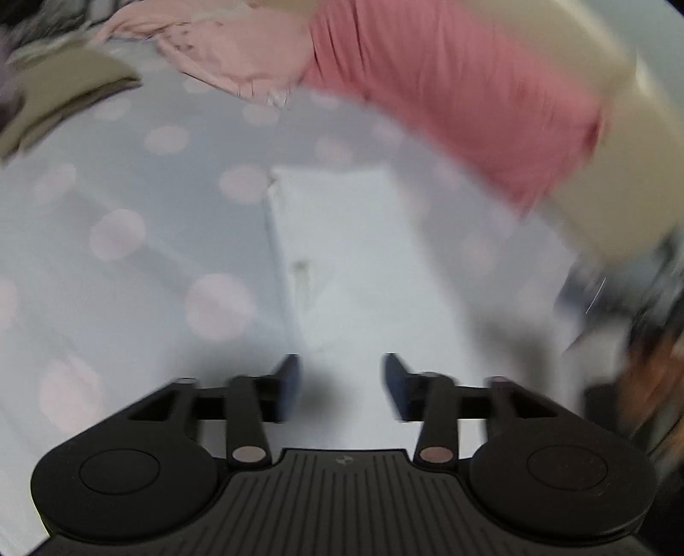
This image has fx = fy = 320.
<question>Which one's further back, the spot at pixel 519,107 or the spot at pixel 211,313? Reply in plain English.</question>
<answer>The spot at pixel 519,107.</answer>
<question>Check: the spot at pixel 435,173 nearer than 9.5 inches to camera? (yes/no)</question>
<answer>no</answer>
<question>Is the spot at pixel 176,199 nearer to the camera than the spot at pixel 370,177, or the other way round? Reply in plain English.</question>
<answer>It's the spot at pixel 176,199.</answer>
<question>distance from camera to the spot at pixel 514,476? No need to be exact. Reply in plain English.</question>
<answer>2 inches from the camera.</answer>
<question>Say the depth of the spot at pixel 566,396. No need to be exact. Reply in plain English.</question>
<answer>It's 17 inches away.</answer>
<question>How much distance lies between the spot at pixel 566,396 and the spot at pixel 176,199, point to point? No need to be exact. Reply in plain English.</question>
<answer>About 27 inches.</answer>
